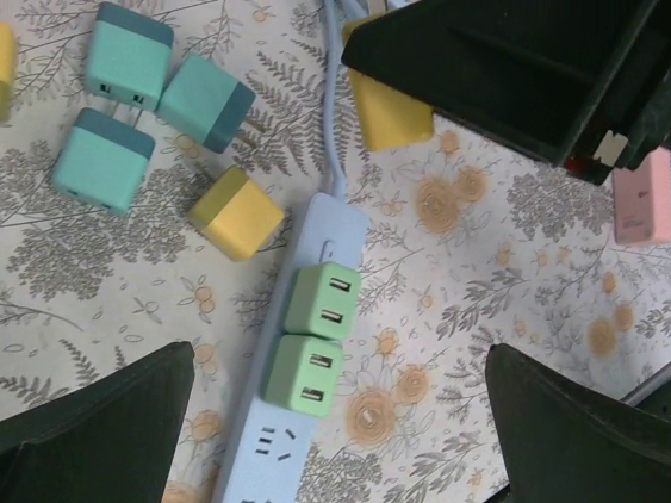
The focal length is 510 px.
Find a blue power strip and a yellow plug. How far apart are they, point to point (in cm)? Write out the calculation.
Blue power strip: at (269, 429), depth: about 30.3 cm
Yellow plug: at (235, 215), depth: about 30.4 cm
Offset across the image: about 12.9 cm
Depth offset = 30.4 - 30.3 = 0.1 cm
Total distance = sqrt(offset across the image^2 + depth offset^2) = sqrt(12.9^2 + 0.1^2) = 12.9 cm
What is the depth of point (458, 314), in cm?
41.0
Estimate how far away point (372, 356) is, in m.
0.371
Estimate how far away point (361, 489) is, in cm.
35.9
